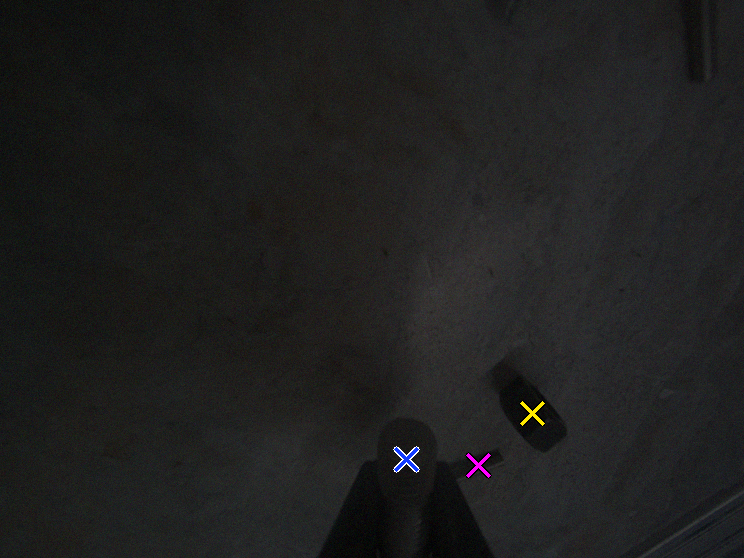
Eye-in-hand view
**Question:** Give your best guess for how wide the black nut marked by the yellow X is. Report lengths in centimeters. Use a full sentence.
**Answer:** The estimated width of the black nut marked by the yellow X is 1.4 centimeters.

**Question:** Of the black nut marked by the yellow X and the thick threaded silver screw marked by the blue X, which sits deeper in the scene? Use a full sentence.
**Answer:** Of the black nut marked by the yellow X and the thick threaded silver screw marked by the blue X, the more distant from the viewpoint is the black nut.

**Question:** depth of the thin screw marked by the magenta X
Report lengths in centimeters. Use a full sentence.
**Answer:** From the viewpoint of this photo, the thin screw marked by the magenta X is 13.2 centimeters away.

